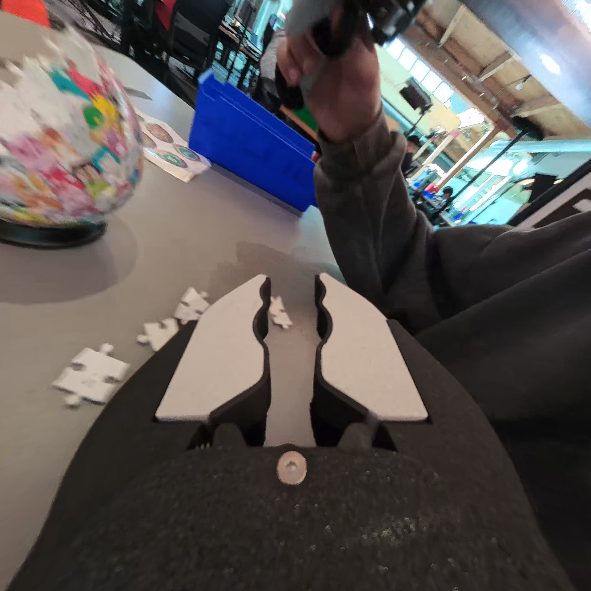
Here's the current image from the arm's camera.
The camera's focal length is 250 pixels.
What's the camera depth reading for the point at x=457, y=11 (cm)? 405.6 centimetres
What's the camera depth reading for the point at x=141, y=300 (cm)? 20.8 centimetres
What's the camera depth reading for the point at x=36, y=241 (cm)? 18.5 centimetres
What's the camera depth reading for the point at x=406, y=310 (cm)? 36.5 centimetres
